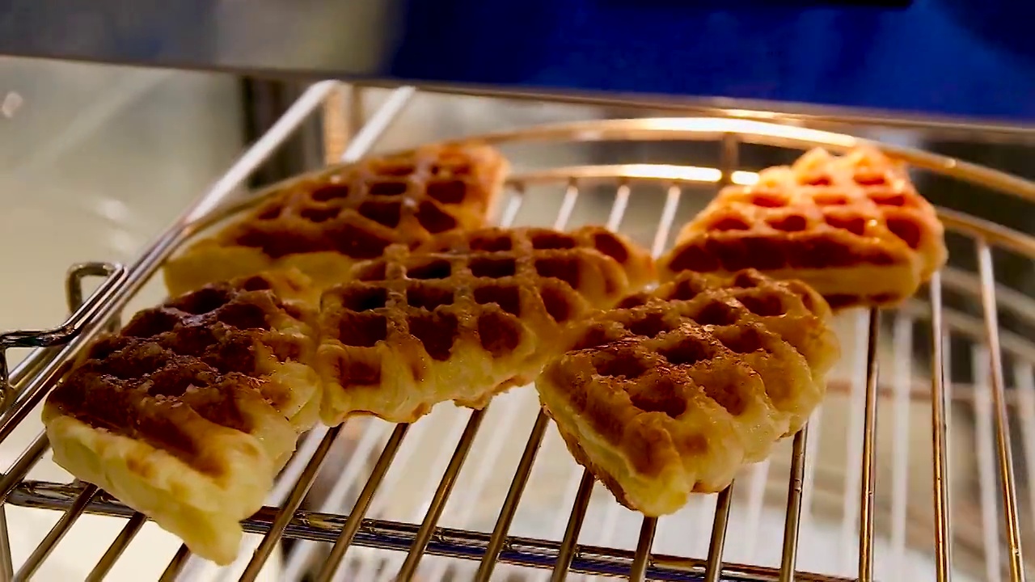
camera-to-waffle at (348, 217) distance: 51.7cm.
